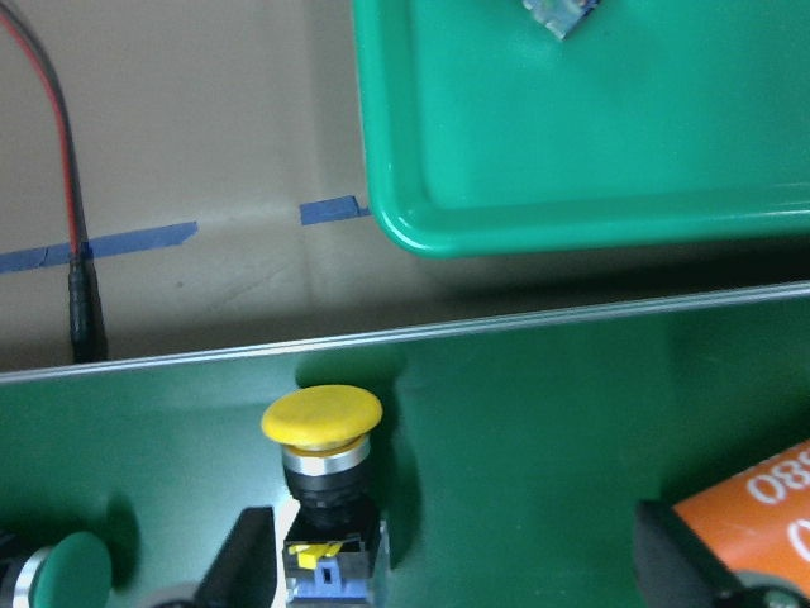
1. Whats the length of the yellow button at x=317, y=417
0.039m
